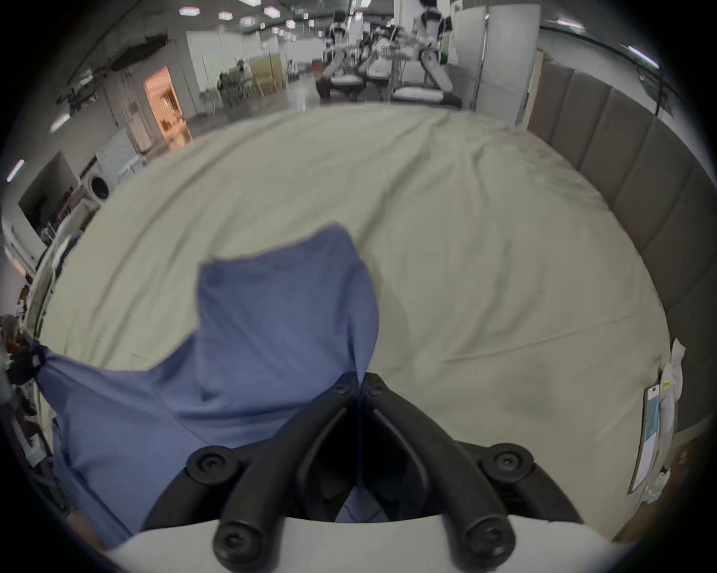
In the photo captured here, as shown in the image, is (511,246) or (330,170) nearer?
(511,246)

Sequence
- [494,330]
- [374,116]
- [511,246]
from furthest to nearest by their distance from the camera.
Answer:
[374,116], [511,246], [494,330]

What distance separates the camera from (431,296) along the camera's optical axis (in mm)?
162

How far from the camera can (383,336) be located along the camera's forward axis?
0.472ft

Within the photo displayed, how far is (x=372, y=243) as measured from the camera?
0.190 m

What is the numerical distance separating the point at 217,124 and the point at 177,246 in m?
5.104

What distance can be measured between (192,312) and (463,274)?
0.809 ft

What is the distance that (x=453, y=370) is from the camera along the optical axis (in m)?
0.132

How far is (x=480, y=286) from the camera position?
16.5 centimetres

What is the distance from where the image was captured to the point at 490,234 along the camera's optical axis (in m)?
0.197

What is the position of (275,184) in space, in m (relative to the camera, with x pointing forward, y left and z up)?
(0.253, 0.113, 0.138)

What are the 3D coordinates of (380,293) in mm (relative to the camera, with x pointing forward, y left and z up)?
(164, -17, -5)

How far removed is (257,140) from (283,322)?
1.540 feet

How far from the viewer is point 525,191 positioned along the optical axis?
0.248m

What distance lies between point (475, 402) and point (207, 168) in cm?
55.4

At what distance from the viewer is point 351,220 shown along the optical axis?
207 mm

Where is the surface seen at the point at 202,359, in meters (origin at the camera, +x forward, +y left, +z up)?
(0.117, 0.109, -0.051)

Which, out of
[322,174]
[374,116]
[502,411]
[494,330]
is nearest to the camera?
[502,411]

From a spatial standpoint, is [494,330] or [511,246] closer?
[494,330]

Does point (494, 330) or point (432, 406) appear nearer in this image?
point (432, 406)

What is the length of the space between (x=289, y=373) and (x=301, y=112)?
0.702 meters

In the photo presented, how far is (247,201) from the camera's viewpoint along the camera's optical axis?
238 millimetres

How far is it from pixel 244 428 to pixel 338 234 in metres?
0.158
